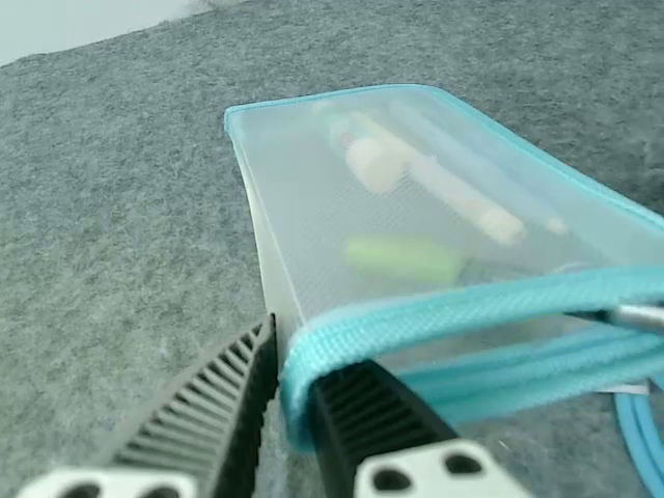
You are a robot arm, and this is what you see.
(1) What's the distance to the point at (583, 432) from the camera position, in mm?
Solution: 172mm
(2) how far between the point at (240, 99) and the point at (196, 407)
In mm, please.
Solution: 256mm
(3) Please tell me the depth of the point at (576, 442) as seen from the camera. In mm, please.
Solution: 170mm
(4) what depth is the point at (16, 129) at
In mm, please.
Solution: 316mm
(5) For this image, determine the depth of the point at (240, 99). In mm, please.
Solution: 310mm
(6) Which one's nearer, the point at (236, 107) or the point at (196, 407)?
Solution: The point at (196, 407)
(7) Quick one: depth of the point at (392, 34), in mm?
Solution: 336mm
